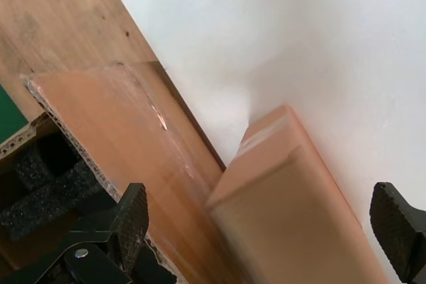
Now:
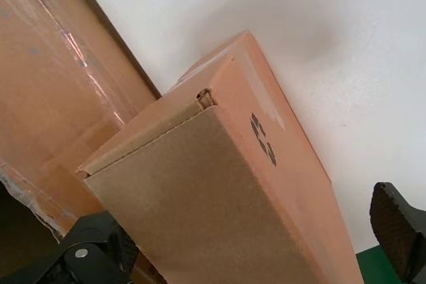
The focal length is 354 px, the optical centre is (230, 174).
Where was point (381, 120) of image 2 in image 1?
[403, 173]
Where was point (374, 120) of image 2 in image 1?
[396, 173]
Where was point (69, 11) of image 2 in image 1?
[153, 89]
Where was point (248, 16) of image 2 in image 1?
[288, 90]
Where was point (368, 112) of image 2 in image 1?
[390, 167]
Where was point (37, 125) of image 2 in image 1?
[143, 173]
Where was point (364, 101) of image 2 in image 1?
[387, 157]
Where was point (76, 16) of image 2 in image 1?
[158, 92]
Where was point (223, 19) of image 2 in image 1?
[268, 93]
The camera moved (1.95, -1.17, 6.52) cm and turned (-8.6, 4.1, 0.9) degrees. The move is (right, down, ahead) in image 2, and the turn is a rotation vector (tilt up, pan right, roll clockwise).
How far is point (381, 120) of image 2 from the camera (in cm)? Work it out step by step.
Same point in image 1: (403, 173)
Lens distortion: small
With the camera's turn undone = (403, 173) rotated by (8.6, -4.1, -0.9) degrees = (374, 118)
Disparity in x = 374 - 381 = -7 px, too small to triangulate
Depth by eye: about 35.1 cm
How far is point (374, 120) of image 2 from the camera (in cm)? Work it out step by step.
Same point in image 1: (396, 173)
Lens distortion: small
With the camera's turn undone = (396, 173) rotated by (8.6, -4.1, -0.9) degrees = (367, 118)
Disparity in x = 367 - 374 = -7 px, too small to triangulate
Depth by eye: about 35.1 cm
